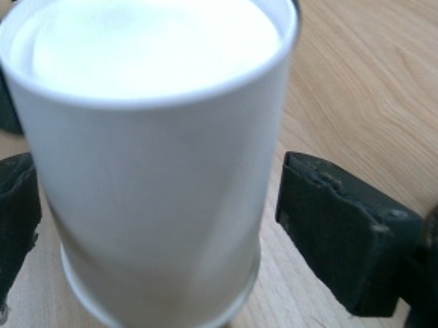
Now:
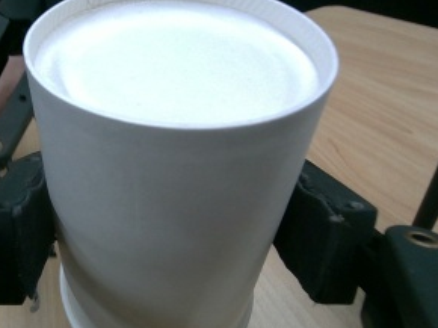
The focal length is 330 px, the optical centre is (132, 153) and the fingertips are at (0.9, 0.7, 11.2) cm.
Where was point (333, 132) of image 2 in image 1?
[400, 38]
